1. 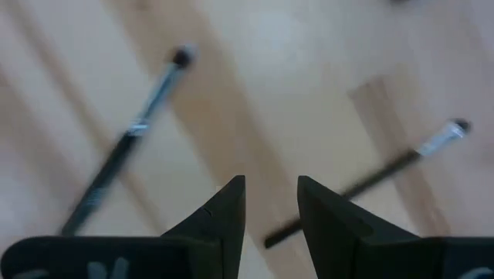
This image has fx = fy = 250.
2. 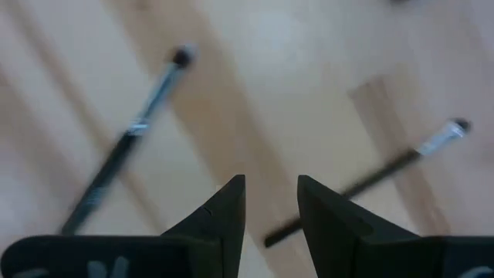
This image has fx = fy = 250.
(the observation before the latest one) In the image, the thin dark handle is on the right.
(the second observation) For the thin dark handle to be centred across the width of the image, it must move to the left.
